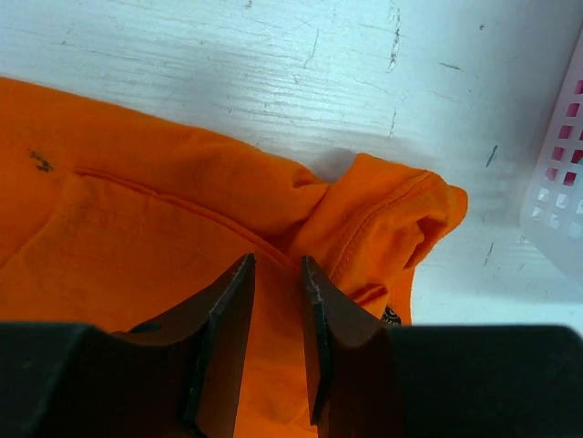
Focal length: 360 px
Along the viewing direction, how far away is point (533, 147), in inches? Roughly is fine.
Looking through the camera, point (533, 147) is about 8 in away.
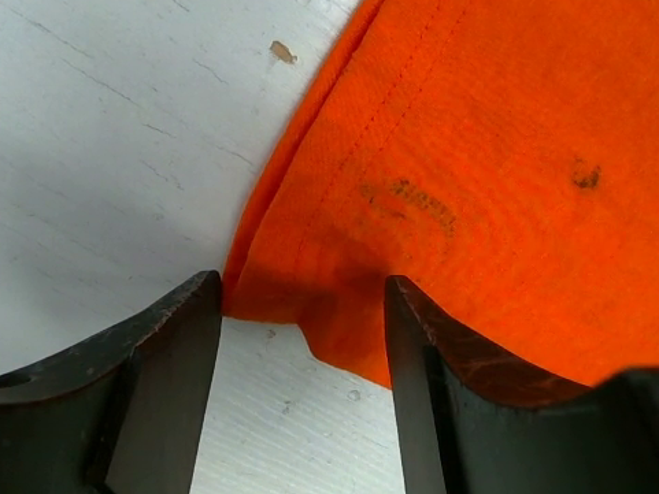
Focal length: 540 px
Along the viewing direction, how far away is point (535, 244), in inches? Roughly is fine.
Looking through the camera, point (535, 244) is about 6 in away.
